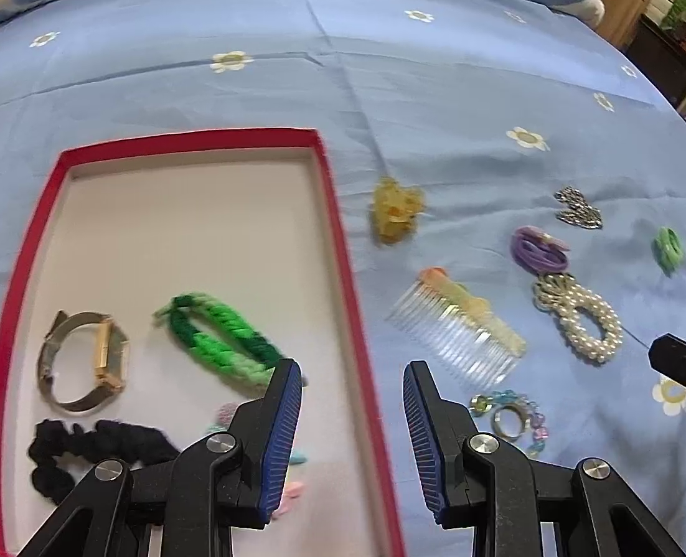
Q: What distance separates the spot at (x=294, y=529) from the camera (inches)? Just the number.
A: 6.2
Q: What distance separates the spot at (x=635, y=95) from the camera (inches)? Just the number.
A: 22.2
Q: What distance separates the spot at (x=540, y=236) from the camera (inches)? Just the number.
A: 10.7
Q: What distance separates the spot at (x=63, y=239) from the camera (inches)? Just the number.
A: 8.7
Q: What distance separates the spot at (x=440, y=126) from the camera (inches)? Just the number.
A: 13.5
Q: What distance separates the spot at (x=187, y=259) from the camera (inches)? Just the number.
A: 9.1
